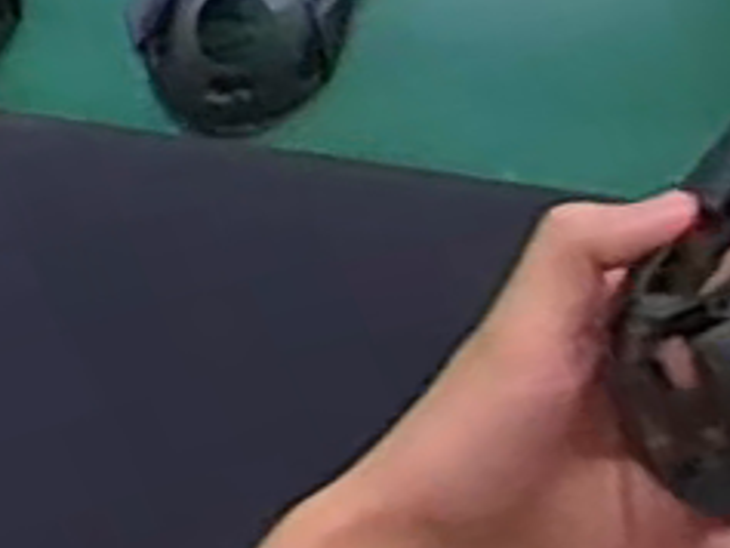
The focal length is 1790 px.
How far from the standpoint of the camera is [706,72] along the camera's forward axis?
0.871 metres

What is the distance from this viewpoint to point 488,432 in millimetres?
446

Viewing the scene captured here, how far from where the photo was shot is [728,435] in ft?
1.520

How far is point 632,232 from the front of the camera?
1.444 feet

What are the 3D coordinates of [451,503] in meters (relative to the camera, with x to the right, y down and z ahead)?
(0.021, 0.057, 0.447)

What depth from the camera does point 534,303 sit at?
44.3cm

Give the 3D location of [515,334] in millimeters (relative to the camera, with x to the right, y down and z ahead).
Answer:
(37, 15, 444)

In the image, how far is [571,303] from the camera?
0.445 meters

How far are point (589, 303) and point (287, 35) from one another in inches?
7.86

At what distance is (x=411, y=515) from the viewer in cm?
44.5

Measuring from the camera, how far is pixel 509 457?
1.468ft

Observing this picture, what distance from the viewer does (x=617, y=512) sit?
0.476 meters

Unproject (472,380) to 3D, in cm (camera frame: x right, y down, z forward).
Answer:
(2.6, 2.6, 44.5)

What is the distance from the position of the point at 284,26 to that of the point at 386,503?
21.5 cm
